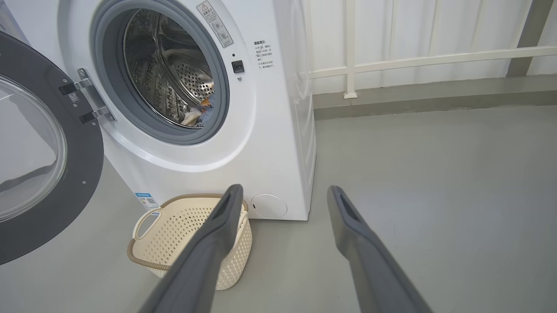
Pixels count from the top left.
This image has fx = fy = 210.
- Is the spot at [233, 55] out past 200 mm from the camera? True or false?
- true
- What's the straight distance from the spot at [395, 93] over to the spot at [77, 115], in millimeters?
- ~1327 mm
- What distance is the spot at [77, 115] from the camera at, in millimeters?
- ~470 mm
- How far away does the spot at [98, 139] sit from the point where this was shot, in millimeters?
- ~515 mm
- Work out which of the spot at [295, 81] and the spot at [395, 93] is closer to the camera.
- the spot at [295, 81]
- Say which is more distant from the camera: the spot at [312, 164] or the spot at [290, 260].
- the spot at [312, 164]
